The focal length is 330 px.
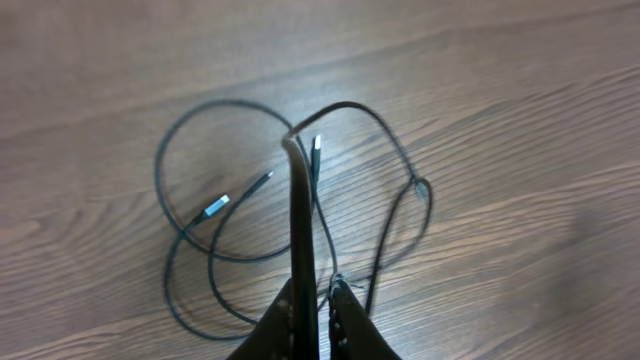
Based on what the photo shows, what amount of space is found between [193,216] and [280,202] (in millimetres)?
93

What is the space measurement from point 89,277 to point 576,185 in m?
0.582

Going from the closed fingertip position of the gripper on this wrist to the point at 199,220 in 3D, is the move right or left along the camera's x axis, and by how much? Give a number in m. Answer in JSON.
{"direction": "left", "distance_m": 0.128}

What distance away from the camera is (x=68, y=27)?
323 mm

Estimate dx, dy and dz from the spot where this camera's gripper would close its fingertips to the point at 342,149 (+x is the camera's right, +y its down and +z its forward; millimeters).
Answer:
(25, -69, 273)

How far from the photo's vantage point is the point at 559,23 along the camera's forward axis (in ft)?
1.337

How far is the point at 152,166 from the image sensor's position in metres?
0.338

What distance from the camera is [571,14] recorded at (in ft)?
1.346

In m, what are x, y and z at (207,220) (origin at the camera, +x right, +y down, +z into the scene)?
(-0.122, 0.043, 0.347)

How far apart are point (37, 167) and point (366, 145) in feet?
1.116

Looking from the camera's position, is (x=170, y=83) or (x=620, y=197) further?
(x=620, y=197)

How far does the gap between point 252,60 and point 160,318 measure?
0.293 metres

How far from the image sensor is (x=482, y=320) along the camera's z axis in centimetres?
39.9

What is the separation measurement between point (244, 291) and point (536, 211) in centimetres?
36.9

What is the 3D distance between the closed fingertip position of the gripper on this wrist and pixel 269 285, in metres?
0.281

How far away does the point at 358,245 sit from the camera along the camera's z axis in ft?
1.224

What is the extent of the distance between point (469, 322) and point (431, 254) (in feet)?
0.329

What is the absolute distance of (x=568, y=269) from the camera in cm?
41.6

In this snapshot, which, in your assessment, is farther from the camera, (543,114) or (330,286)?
(543,114)

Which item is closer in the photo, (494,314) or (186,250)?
(186,250)

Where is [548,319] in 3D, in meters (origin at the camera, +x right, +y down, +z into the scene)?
(0.292, 0.179, 0.413)

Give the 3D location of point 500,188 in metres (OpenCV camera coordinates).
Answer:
(0.221, 0.010, 0.399)

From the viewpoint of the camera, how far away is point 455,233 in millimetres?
391

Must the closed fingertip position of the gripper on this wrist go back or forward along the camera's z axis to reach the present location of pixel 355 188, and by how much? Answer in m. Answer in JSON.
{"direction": "forward", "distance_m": 0.276}

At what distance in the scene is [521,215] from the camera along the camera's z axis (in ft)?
1.326
